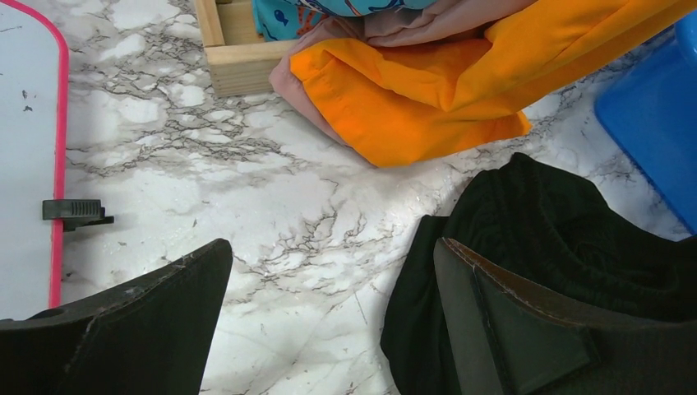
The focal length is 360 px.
- fingertip approach distance the small black clip: 7 cm
- lateral move to align with the small black clip: 17 cm left
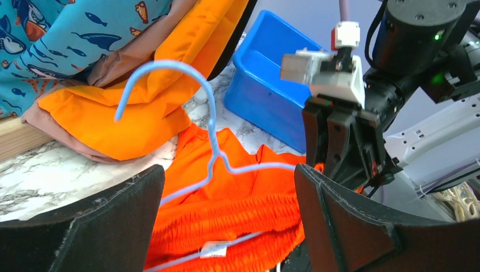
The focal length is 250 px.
- fingertip approach distance the blue bin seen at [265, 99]: 31 cm
- lateral move to align with the blue bin: 6 cm right
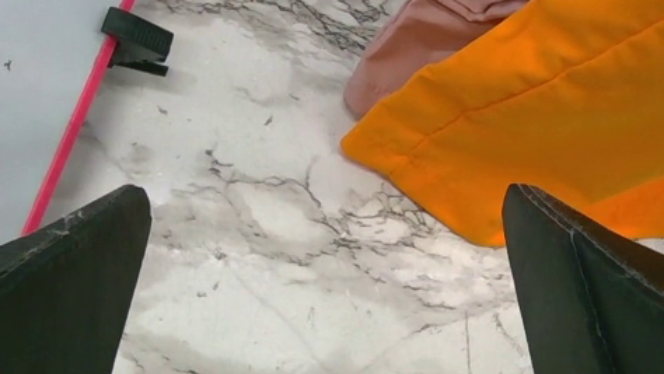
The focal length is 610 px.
- fingertip approach distance the small black clip: 13 cm
- lateral move to align with the small black clip: 9 cm left
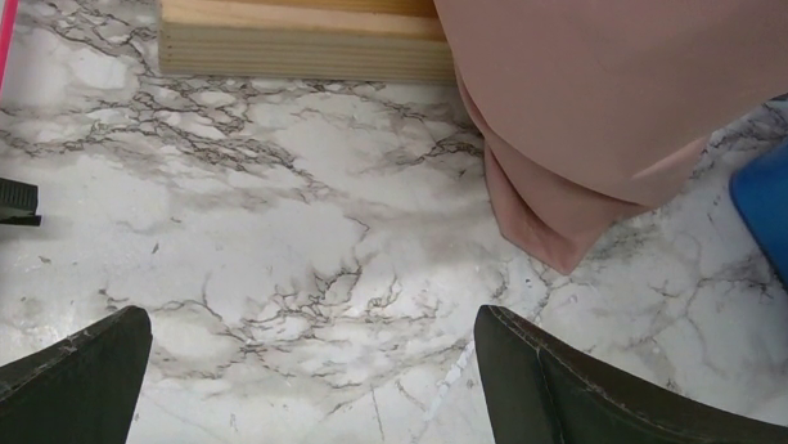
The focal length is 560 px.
- fingertip approach distance the small black clip: 10 cm
- lateral move to align with the small black clip: 14 cm left
